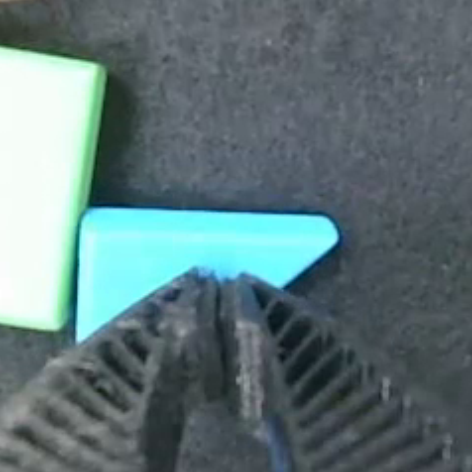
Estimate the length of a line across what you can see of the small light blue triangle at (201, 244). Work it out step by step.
Actual size ≈ 3.4 cm
Edge pixels: (76, 277), (316, 214)
Size in the image = sqrt((316 - 76)^2 + (277 - 214)^2) = 248 px
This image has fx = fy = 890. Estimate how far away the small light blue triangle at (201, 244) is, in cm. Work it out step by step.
Distance = focal length * actual size / size in the image = 890 * 3.4 / 248 = 12.2 cm
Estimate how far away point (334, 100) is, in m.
0.129
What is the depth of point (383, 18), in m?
0.128
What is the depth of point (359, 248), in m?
0.132
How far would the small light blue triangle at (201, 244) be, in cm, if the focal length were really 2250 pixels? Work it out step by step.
Distance = focal length * actual size / size in the image = 2250 * 3.4 / 248 = 30.8 cm
